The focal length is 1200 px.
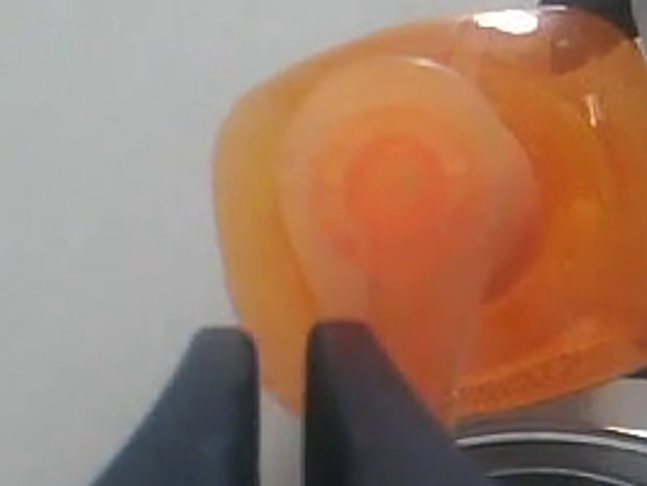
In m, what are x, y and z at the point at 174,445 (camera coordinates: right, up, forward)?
(-0.011, -0.015, 0.092)

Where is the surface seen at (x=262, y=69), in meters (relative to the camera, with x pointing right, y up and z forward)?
(-0.023, 0.067, 0.458)

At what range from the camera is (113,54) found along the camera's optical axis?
47.4cm

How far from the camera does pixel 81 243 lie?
0.441 metres

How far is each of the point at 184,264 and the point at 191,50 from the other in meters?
0.094

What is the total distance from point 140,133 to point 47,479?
13.2cm

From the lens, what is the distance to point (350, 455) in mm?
90

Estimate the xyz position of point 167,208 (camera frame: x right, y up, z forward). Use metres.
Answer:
(-0.057, 0.013, 0.439)

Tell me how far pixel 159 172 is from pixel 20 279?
0.211ft

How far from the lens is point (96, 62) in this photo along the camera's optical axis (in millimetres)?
474

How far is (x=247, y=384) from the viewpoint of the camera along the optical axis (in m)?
0.104

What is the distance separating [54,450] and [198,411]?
330 millimetres

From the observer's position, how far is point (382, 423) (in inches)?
3.73

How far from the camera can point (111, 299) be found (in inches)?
16.89

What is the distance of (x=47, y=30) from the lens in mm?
486

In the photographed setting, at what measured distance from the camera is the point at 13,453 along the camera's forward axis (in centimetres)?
41.5
